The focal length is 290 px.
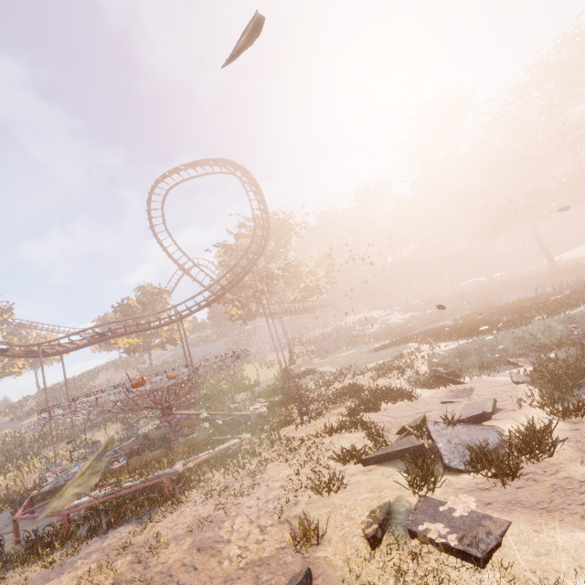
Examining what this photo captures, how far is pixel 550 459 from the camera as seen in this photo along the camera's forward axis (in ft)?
19.8

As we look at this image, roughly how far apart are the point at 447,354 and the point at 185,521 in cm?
1295

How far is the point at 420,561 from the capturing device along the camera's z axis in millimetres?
4570

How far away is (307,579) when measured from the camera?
4762 millimetres

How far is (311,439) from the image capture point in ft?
35.1

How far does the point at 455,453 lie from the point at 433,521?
2.34 metres

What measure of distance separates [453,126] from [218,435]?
67.0 metres

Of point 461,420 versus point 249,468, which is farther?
point 249,468

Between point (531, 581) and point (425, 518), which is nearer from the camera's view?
point (531, 581)

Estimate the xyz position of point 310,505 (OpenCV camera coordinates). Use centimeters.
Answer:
(43, 510, 702)

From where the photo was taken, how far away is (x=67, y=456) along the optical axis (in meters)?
23.2

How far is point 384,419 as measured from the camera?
10.9 meters

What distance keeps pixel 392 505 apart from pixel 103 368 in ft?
240

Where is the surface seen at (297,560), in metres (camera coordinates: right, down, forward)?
(0.09, 4.96, 5.41)

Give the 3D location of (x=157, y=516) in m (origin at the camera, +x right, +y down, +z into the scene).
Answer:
(-3.79, 6.31, 8.23)

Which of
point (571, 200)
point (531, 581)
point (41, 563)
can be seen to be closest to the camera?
point (531, 581)

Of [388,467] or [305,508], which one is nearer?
[305,508]

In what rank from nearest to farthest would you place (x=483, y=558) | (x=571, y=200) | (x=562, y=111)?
(x=483, y=558)
(x=571, y=200)
(x=562, y=111)

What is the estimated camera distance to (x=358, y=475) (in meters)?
7.80

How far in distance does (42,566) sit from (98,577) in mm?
2825

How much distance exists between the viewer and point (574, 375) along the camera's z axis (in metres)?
9.10

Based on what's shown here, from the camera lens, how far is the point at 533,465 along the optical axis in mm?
5969

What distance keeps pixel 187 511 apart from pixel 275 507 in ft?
8.83
